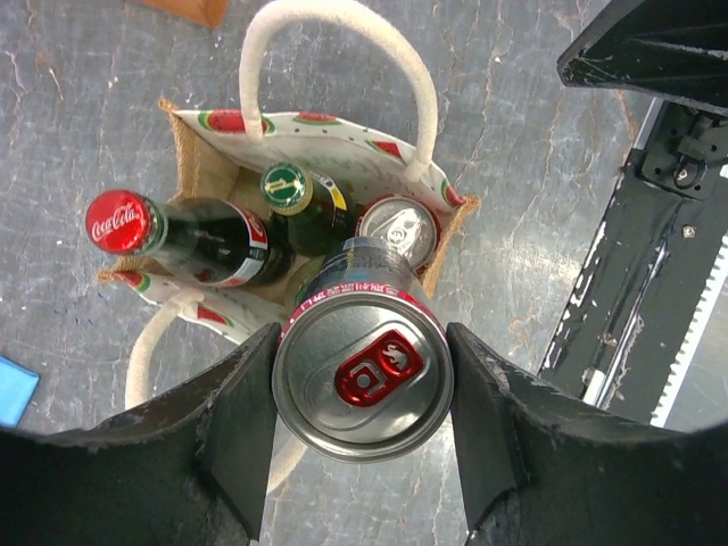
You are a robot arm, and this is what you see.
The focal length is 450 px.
Please report the distance between the lens and the green bottle. [millimeters] Reply in plain English. -> The green bottle sits about 237 mm away.
Give a pixel on a Coca-Cola bottle, and its distance along the optical axis in millimeters. -> 120,222, 181 mm
What's the distance to the spot at 544,288 from the camera position, in millimeters? Reply in plain English. -> It's about 421 mm away.
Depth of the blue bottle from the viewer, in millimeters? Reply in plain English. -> This image doesn't seem to have a blue bottle in it.
Is there a beverage can in this image? Return a boolean. -> True
What's the z-distance of the spot at 97,215 from the camera, in millimeters? Reply in plain English. -> Estimated at 181 mm.
